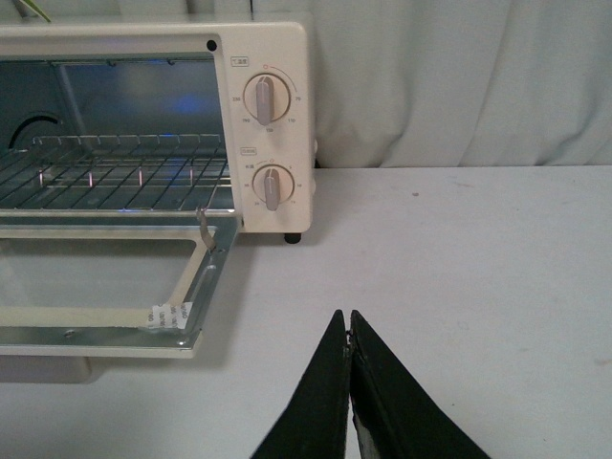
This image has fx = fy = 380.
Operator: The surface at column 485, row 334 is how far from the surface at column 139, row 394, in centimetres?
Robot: about 25.3 cm
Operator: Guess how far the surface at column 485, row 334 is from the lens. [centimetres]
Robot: about 29.0 cm
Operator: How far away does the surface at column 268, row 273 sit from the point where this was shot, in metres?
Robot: about 0.357 m
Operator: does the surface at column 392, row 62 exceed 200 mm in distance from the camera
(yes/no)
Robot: yes
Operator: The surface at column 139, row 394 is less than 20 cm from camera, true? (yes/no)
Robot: no
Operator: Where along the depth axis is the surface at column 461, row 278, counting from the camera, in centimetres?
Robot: about 34.7 cm
